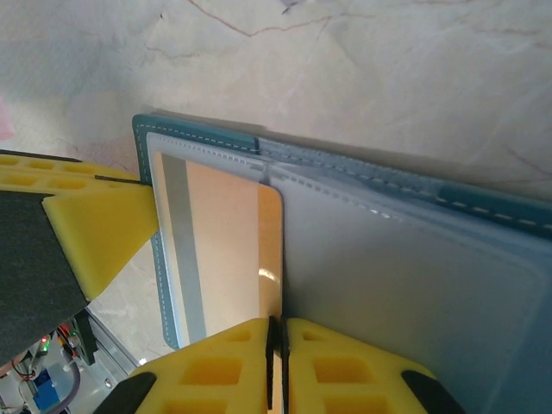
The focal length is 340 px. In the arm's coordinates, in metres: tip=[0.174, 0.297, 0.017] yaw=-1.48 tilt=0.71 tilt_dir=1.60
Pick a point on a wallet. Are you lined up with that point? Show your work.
Wallet: at (428, 269)
Going straight down, the gripper lands at: (300, 315)
Error right in the image ≈ 0.033 m
Error up in the image ≈ 0.034 m
Image right, in the arm's axes = (cos(yaw), sin(yaw)) = (cos(-1.48), sin(-1.48)) = (0.091, -0.996)
Image up, in the arm's axes = (-sin(yaw), cos(yaw)) = (0.996, 0.091)
Move = error right × image right + error up × image up = 0.033 × (0.091, -0.996) + 0.034 × (0.996, 0.091) = (0.037, -0.030) m
New position = tip + move = (0.174, 0.297) + (0.037, -0.030) = (0.211, 0.267) m
Length of the move = √(0.037² + (-0.030)²) = 0.048 m
Lined up (within 0.02 m)? 0.048 ≥ 0.02, so no
